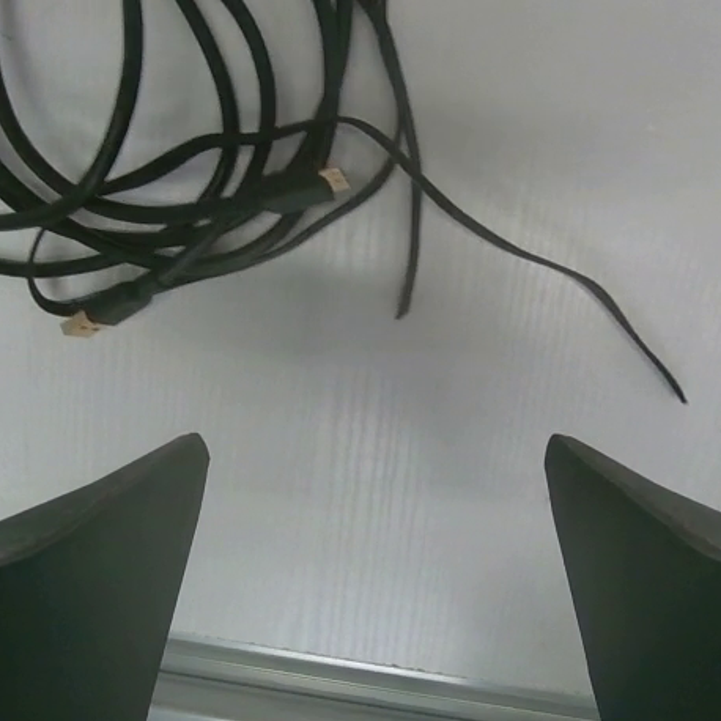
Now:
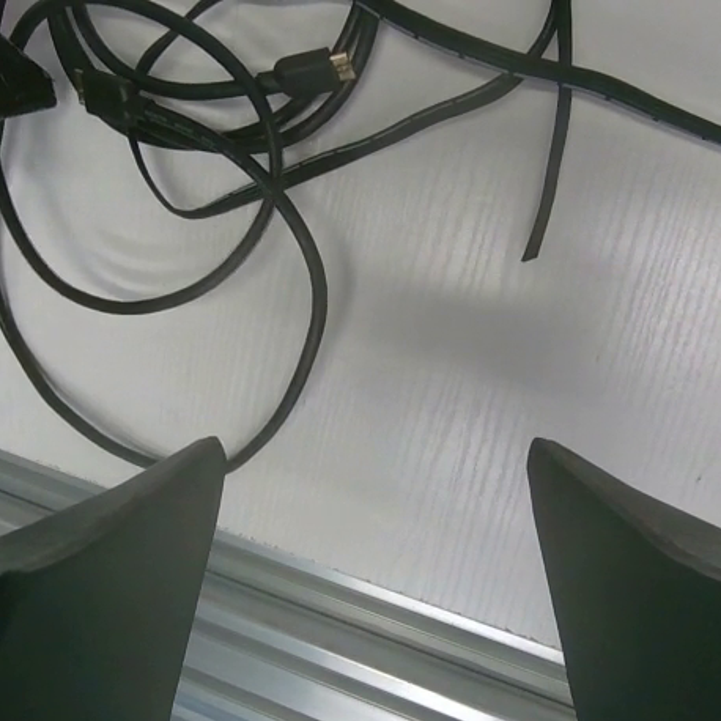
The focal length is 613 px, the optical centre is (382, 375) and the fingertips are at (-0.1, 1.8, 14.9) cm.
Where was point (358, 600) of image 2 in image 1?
[237, 657]
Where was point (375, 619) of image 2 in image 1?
[263, 674]
